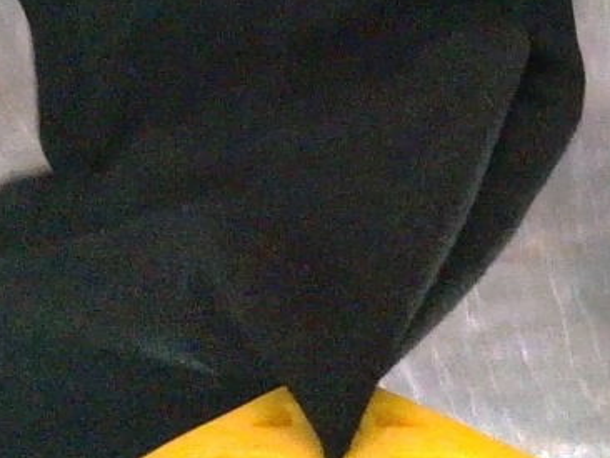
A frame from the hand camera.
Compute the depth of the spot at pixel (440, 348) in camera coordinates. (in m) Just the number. 0.265
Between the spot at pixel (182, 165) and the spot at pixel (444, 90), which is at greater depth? spot at pixel (182, 165)
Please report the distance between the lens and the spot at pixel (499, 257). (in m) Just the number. 0.251
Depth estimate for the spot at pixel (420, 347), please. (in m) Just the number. 0.268
